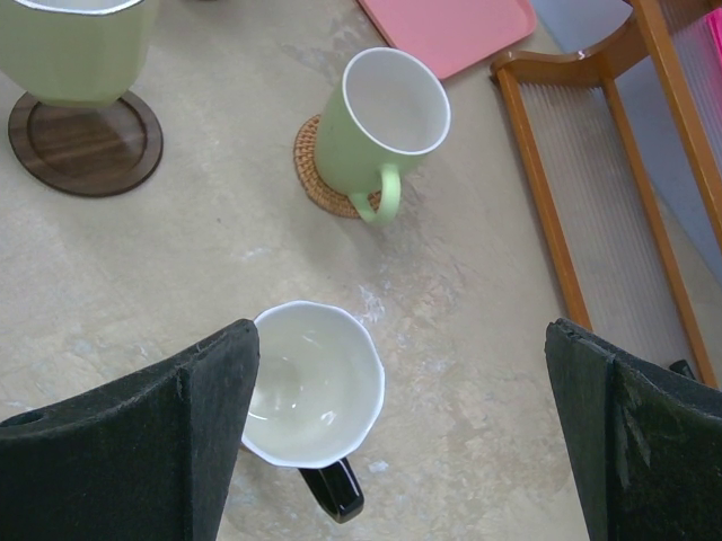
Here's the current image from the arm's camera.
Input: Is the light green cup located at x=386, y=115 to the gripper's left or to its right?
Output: Left
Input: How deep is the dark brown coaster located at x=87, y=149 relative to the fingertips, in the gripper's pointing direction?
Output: 195 millimetres
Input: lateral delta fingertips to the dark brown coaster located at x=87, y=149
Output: 217 millimetres to the left
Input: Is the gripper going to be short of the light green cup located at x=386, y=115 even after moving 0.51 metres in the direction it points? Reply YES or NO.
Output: NO
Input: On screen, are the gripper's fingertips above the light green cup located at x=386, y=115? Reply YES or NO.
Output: NO
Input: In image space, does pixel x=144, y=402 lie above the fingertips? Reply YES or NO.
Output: NO
